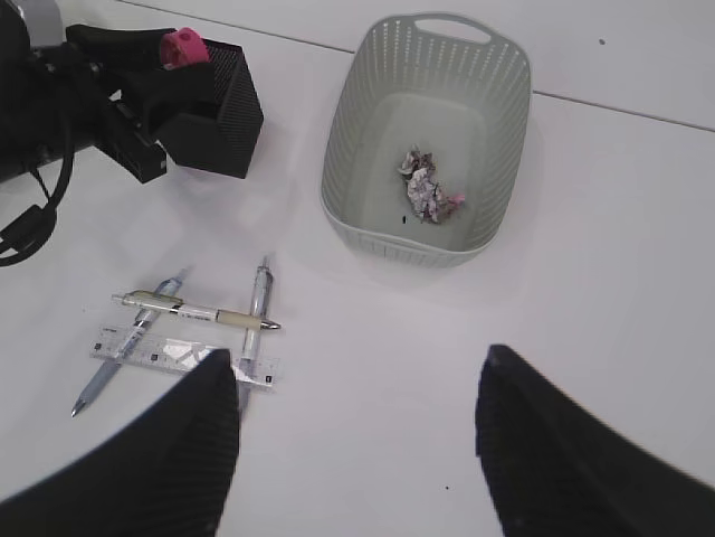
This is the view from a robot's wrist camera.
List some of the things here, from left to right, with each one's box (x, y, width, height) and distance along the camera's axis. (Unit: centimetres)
- pen: [72, 268, 116, 149]; 48.6 cm
- clear plastic ruler: [90, 327, 188, 61]; 48.3 cm
- pen: [113, 291, 169, 39]; 48.1 cm
- black mesh pen holder: [159, 39, 105, 139]; 45.4 cm
- pen: [238, 256, 36, 160]; 49.6 cm
- gray plastic bin: [322, 13, 209, 253]; 55.7 cm

